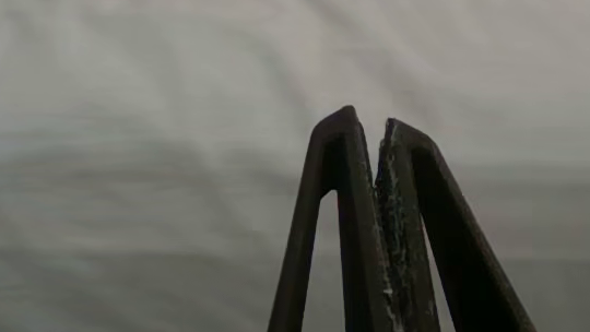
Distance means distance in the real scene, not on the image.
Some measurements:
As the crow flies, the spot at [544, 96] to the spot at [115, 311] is 30 cm.
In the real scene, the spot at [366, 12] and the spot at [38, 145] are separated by 22 cm, point to point.
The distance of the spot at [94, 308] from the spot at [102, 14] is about 19 cm.
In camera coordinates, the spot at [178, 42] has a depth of 45 cm.
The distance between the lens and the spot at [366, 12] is 47 cm.
